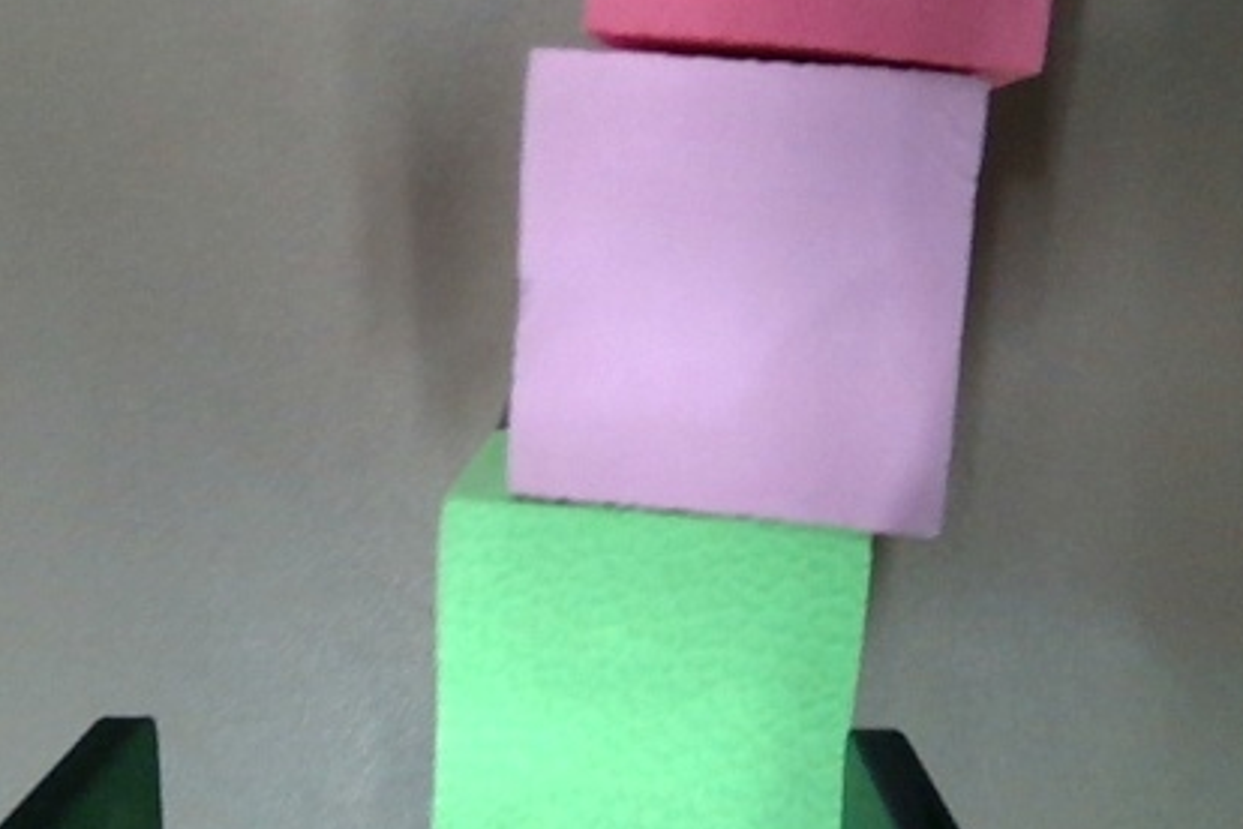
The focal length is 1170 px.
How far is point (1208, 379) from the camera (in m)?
0.208
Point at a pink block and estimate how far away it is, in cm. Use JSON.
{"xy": [737, 283], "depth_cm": 15.7}
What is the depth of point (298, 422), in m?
0.223
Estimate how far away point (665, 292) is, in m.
0.157
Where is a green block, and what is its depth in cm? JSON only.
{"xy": [647, 713], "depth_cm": 16.5}
